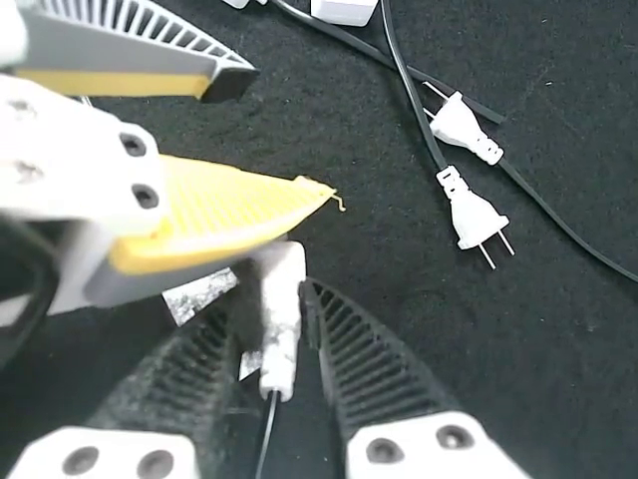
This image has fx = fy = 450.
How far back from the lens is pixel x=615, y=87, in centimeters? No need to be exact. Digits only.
25

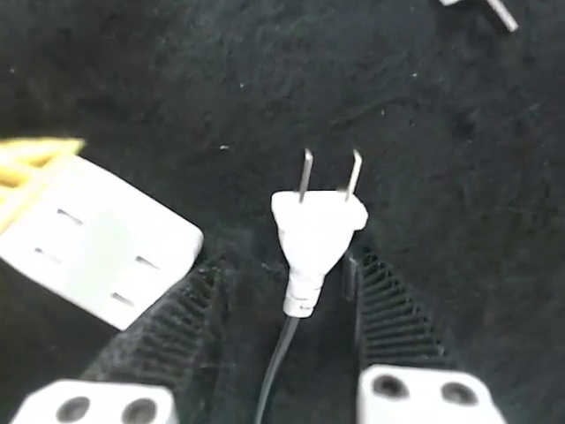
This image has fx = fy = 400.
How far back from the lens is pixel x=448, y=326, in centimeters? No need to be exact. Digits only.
13

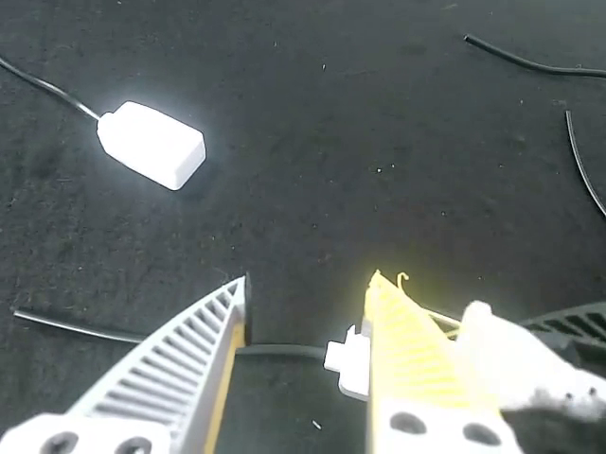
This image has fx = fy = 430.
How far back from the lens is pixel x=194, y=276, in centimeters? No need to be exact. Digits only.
20

